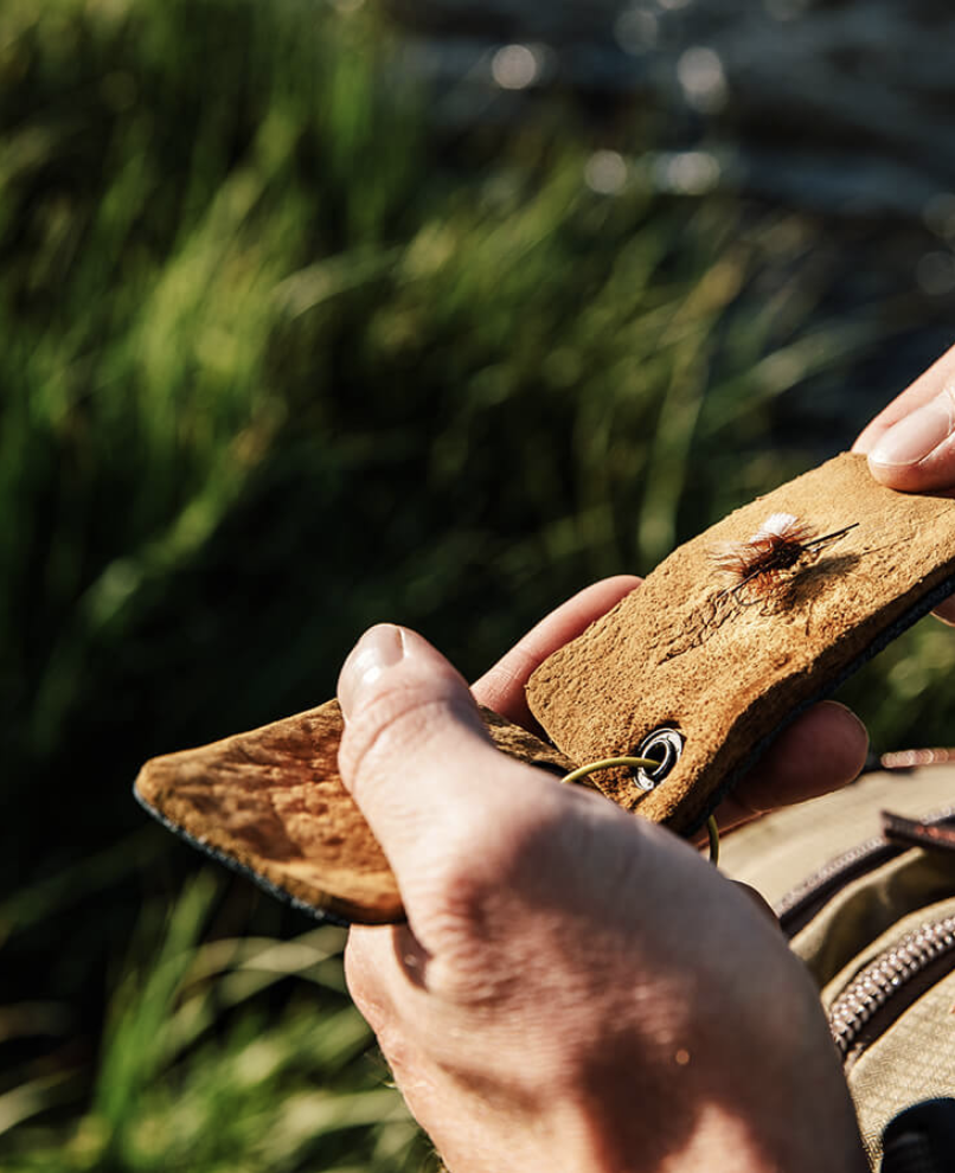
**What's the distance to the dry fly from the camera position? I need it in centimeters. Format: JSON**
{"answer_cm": 33.7}

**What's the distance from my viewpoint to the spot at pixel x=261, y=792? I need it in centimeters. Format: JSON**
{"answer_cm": 28.7}

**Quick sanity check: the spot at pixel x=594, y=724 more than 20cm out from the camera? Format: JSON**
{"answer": true}

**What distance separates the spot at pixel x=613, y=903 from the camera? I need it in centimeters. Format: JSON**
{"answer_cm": 26.9}

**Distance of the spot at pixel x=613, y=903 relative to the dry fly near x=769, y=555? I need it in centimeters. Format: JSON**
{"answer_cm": 9.4}

